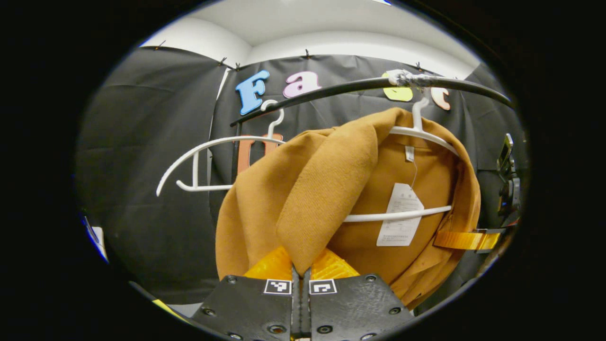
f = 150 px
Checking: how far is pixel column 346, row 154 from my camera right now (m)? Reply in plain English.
From the lens, pixel column 346, row 154 is about 0.095 m away.
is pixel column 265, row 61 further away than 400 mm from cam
Yes.
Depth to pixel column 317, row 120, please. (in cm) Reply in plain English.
Pixel column 317, row 120 has a depth from the camera of 67.9 cm.
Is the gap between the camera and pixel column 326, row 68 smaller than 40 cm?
No.
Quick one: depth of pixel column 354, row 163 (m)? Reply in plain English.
Relative to the camera, pixel column 354, row 163 sits at a depth of 0.094 m.
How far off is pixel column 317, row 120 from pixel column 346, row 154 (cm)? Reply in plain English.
Pixel column 346, row 154 and pixel column 317, row 120 are 64.3 cm apart.
